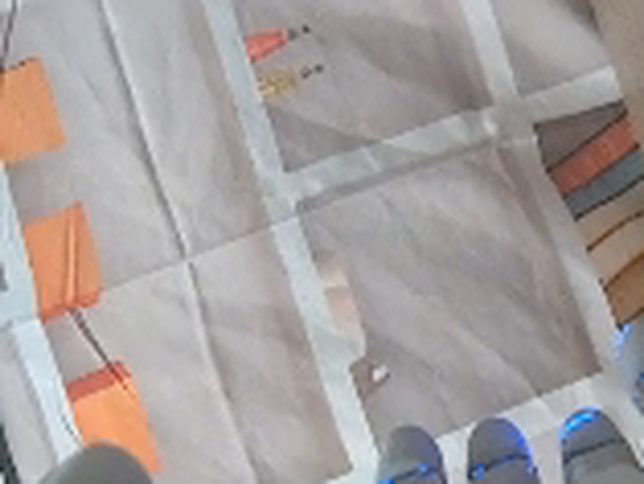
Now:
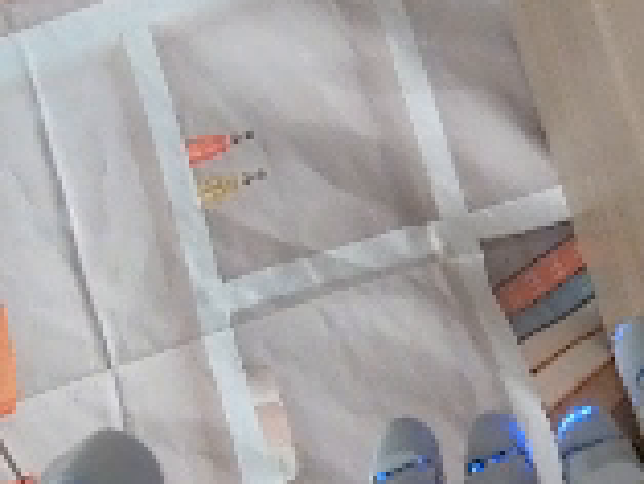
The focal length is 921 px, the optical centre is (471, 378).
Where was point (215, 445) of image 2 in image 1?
[287, 327]
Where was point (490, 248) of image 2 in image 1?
[543, 130]
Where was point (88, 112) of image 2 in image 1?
[150, 14]
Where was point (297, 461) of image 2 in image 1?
[365, 340]
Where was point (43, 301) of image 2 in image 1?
[118, 197]
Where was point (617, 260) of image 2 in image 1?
out of view
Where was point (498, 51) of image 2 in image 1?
out of view
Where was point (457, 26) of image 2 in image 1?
out of view
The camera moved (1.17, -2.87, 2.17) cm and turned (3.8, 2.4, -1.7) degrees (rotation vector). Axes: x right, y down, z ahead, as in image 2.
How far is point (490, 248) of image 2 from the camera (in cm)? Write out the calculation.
Same point in image 1: (543, 130)
Lens distortion: small, but non-square pixels can throw off triangulation
Depth by eye ≈ 52.6 cm
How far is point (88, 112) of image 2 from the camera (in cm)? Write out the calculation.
Same point in image 1: (150, 14)
Lens distortion: small, but non-square pixels can throw off triangulation
Depth by eye ≈ 53.2 cm
